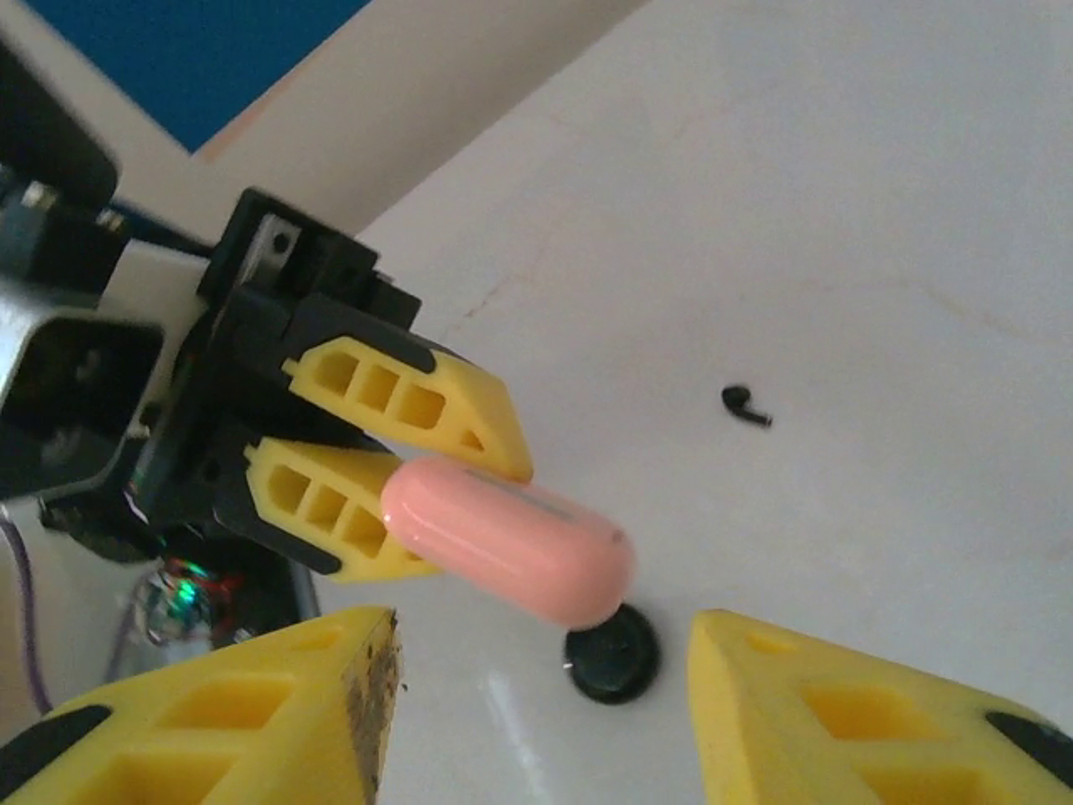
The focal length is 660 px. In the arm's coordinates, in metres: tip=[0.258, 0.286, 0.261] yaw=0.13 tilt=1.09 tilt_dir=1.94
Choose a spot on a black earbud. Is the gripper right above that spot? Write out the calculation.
Black earbud: pixel (735, 394)
Going straight down, the gripper lands at: (774, 762)
Gap right in the picture ≈ 0.012 m (measured in the arm's xy plane; from this camera angle, the point appears left of the landing spot)
Gap up in the picture ≈ 0.181 m
Picture right, in the arm's axes = (cos(yaw), sin(yaw)) = (cos(0.13), sin(0.13)) = (0.992, 0.130)
Picture up, in the arm's axes = (-sin(yaw), cos(yaw)) = (-0.130, 0.992)
Move = gap right × picture right + gap up × picture up = 0.012 × (0.992, 0.130) + 0.181 × (-0.130, 0.992) = (-0.012, 0.181) m
Goal = tip + move = (0.258, 0.286) + (-0.012, 0.181) = (0.246, 0.467) m
Distance to move = √((-0.012)² + 0.181²) = 0.181 m
Lined up (within 0.02 m)? 0.181 ≥ 0.02, so no
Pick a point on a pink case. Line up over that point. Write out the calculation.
Pink case: pixel (533, 549)
Going straight down, the gripper lands at: (774, 762)
Gap right in the picture ≈ -0.016 m
Gap up in the picture ≈ 0.026 m
Picture right, in the arm's axes = (cos(yaw), sin(yaw)) = (cos(0.13), sin(0.13)) = (0.992, 0.130)
Picture up, in the arm's axes = (-sin(yaw), cos(yaw)) = (-0.130, 0.992)
Move = gap right × picture right + gap up × picture up = -0.016 × (0.992, 0.130) + 0.026 × (-0.130, 0.992) = (-0.019, 0.024) m
Goal = tip + move = (0.258, 0.286) + (-0.019, 0.024) = (0.239, 0.310) m
Distance to move = √((-0.019)² + 0.024²) = 0.031 m
Lined up before the move (within 0.02 m)? 0.031 ≥ 0.02, so no
